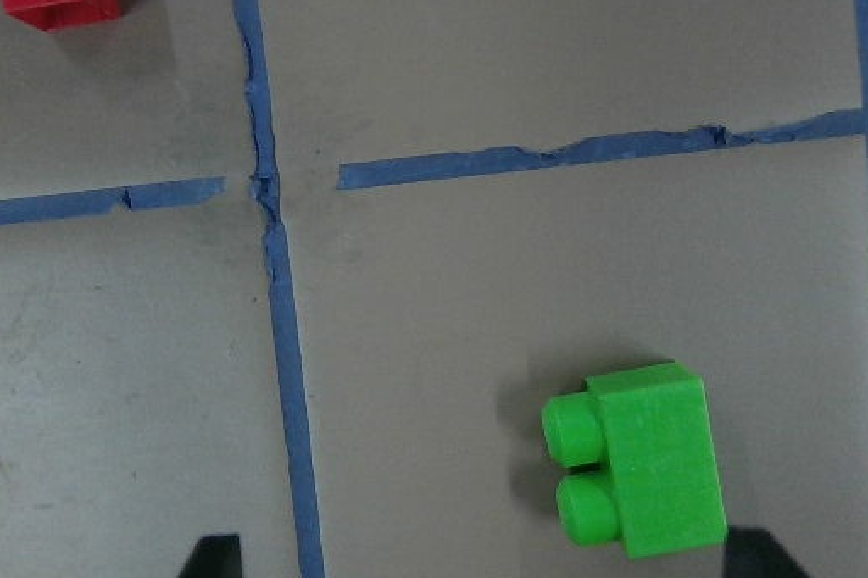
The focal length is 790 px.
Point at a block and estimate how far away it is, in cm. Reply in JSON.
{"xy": [633, 444], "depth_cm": 28.5}
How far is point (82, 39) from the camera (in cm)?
31.0
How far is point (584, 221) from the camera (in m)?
0.312
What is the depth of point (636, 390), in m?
0.286
